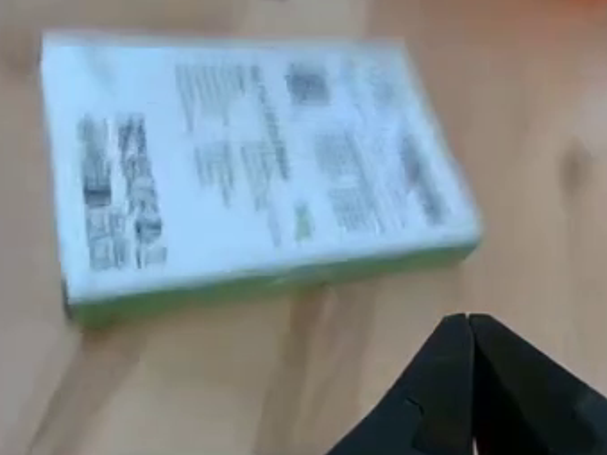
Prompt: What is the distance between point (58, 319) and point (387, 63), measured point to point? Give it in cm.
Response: 13.5cm

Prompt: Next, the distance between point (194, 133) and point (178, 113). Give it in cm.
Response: 0.8cm

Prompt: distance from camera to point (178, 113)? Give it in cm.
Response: 18.0cm

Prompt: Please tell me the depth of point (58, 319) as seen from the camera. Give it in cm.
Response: 15.3cm

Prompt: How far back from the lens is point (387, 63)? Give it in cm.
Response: 21.2cm

